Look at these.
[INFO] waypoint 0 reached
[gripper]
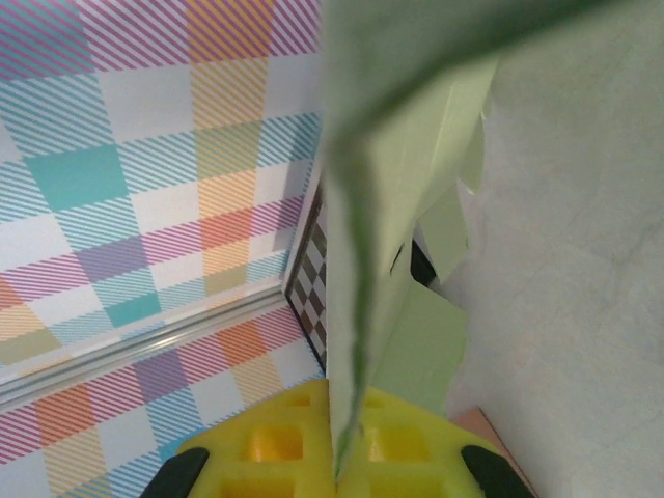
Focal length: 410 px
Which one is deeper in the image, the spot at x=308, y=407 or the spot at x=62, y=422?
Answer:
the spot at x=62, y=422
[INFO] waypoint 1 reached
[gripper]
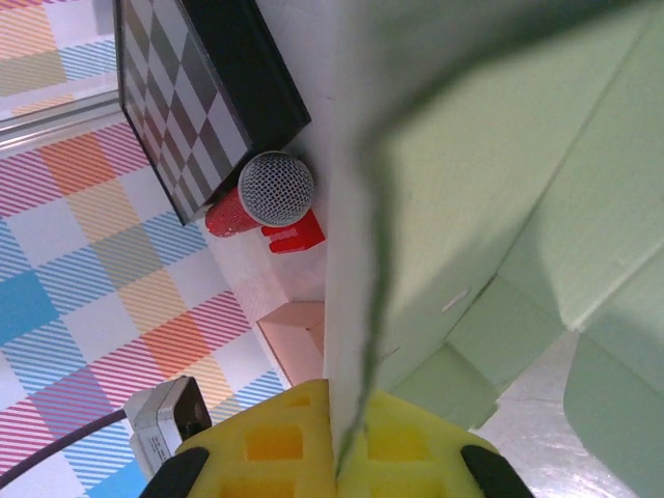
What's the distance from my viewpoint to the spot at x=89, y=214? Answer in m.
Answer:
It's about 0.675 meters away.
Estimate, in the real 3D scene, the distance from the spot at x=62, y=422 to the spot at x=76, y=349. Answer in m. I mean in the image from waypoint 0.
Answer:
0.134 meters
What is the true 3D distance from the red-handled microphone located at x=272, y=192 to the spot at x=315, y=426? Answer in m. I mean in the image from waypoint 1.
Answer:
About 0.205 meters apart.
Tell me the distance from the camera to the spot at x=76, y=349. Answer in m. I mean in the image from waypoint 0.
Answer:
I'd estimate 0.761 meters.
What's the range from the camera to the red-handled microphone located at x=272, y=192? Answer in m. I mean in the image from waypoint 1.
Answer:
Somewhere near 0.260 meters.
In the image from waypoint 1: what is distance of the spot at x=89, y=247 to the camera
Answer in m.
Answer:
Somewhere near 0.670 meters.
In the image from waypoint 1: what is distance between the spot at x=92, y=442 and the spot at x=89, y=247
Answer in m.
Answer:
~0.312 meters
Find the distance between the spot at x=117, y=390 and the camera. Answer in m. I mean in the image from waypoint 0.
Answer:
The spot at x=117, y=390 sits about 0.792 meters away.
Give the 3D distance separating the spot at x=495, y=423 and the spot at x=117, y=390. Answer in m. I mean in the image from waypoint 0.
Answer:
Approximately 0.700 meters.
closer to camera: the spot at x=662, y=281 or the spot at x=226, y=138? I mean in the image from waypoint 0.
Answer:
That would be the spot at x=662, y=281.
